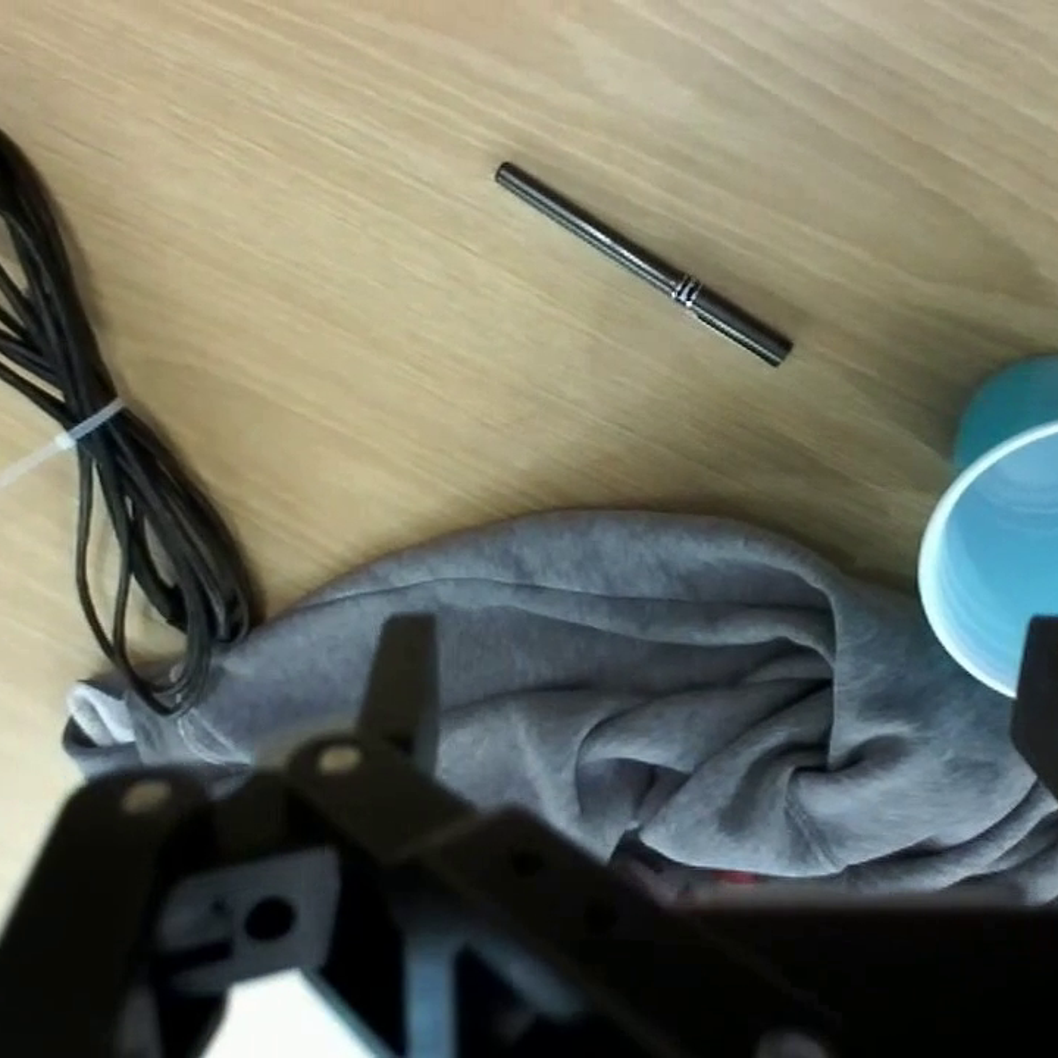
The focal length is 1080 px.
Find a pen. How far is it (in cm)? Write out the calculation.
Pixel: (645, 263)
Endpoints: (497, 169), (787, 358)
Span in pixels = sqrt((787 - 497)^2 + (358 - 169)^2) = 346 px
Physical span ≈ 13.7 cm
Distance from the camera = focal length * physical span / span in pixels = 1080 * 13.7 / 346 = 42.8 cm
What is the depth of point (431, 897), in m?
0.092
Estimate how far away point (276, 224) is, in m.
0.470
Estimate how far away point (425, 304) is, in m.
0.467
